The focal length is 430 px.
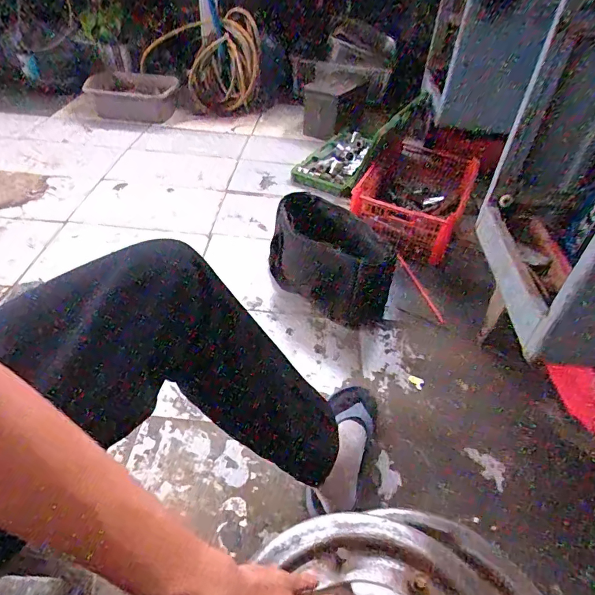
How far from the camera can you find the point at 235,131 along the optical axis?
1748 mm

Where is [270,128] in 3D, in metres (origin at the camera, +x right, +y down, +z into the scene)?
(-0.116, -0.732, 1.855)

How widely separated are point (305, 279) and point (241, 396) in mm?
530

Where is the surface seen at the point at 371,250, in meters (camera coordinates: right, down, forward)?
(0.170, -0.107, 0.983)

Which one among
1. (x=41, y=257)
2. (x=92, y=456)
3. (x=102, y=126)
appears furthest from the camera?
(x=102, y=126)

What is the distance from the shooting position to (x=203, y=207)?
1.333m

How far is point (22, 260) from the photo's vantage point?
3.820ft

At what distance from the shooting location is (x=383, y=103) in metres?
1.332

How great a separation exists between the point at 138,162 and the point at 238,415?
1.210 m

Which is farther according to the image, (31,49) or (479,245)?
(31,49)

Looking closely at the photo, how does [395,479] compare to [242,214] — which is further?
[242,214]

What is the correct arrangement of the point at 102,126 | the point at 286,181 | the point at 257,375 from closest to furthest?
1. the point at 257,375
2. the point at 286,181
3. the point at 102,126

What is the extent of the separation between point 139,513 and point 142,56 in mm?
1983

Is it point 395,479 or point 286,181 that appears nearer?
point 395,479

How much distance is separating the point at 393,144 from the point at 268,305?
0.810 metres

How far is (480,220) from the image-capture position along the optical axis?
33.44 inches

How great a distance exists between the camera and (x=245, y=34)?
1585mm

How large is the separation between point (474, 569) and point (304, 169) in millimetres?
1246

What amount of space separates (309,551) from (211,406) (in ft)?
0.637

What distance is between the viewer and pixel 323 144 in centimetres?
159.9

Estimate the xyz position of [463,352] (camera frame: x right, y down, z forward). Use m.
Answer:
(0.344, 0.115, 0.890)

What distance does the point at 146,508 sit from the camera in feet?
0.917

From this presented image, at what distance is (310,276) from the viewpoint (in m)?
1.032
